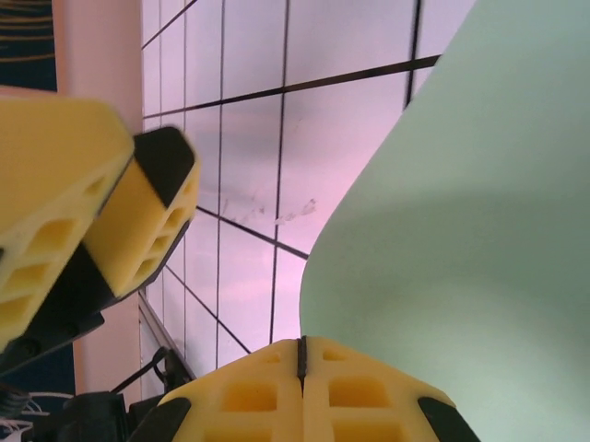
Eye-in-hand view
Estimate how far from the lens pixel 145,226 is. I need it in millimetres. 126
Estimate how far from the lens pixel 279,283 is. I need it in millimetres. 250
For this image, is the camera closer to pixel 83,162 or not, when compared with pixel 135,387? Yes.
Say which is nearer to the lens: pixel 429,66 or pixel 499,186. pixel 499,186
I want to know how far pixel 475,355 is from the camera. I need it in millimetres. 126
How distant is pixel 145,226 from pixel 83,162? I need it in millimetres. 50
